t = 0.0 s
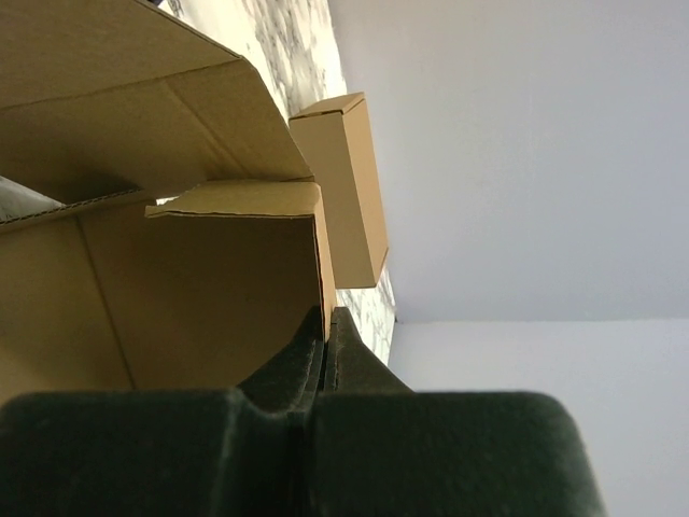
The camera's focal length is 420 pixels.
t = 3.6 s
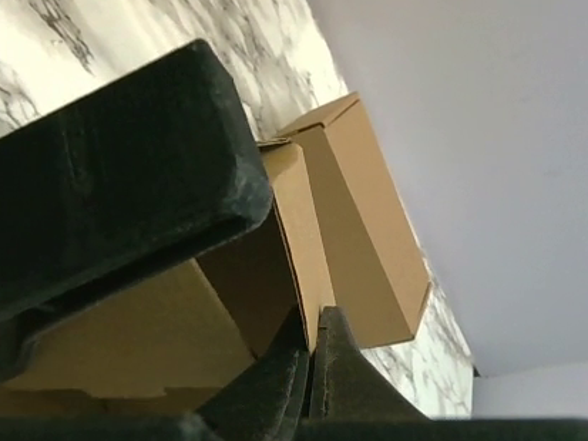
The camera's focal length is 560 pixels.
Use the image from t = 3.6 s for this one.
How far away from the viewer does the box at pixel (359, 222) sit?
398 mm
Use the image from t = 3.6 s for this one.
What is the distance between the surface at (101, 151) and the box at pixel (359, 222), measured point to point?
338 mm
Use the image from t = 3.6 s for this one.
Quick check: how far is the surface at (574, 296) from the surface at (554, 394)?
140 mm
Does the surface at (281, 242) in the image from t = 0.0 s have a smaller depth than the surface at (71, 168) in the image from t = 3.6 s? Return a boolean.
false
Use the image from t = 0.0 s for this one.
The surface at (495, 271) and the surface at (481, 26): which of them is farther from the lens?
the surface at (495, 271)
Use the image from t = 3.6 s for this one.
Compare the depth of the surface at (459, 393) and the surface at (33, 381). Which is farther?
the surface at (459, 393)
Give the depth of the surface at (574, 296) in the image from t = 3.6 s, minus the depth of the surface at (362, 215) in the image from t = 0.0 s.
252 mm
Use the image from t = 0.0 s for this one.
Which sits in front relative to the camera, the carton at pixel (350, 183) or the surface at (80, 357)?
the surface at (80, 357)
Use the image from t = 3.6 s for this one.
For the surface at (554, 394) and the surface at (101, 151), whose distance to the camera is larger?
the surface at (554, 394)
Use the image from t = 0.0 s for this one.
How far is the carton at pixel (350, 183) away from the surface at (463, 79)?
258 mm
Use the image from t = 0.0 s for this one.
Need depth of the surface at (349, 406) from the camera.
33 mm
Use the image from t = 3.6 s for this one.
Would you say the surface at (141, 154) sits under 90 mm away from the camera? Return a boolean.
true
